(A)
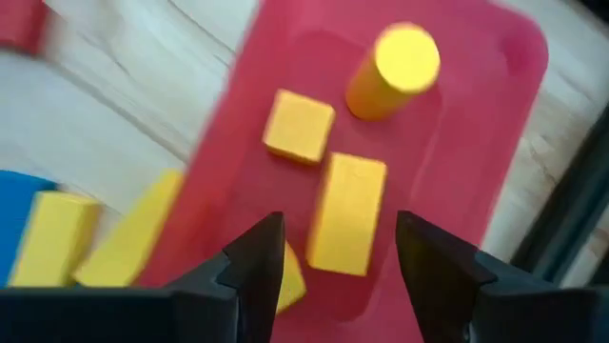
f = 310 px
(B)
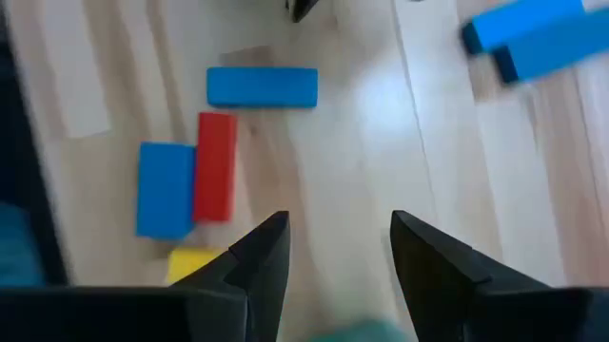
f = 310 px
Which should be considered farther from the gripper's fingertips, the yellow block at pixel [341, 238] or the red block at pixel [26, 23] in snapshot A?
The red block

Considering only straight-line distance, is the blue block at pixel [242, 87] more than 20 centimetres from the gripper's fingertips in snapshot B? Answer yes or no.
No

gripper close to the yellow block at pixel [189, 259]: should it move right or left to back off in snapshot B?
Right

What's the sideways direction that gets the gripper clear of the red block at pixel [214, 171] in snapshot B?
Right

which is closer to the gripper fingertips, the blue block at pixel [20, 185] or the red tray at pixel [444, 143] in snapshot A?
The red tray

